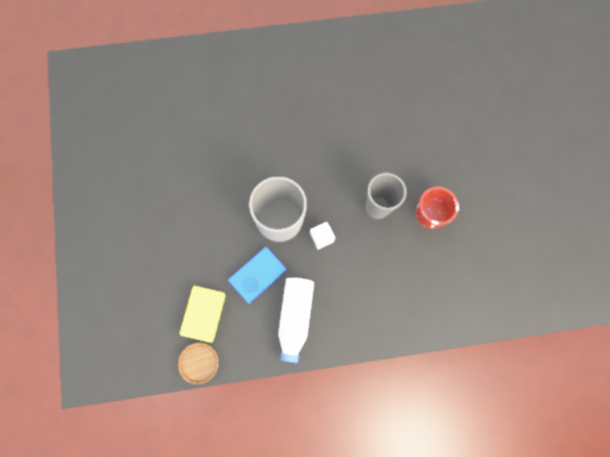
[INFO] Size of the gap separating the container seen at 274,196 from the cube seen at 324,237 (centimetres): 2.0
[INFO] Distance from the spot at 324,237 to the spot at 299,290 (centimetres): 11.3
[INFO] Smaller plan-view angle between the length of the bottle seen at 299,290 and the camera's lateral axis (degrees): 82
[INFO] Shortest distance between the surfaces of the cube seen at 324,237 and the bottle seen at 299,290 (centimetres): 6.9
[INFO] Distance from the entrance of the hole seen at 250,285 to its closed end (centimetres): 0.8
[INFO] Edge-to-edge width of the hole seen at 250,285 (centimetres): 2.9
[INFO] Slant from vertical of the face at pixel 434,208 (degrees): 89
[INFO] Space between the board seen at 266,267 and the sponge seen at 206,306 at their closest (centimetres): 2.2
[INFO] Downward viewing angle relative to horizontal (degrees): 77
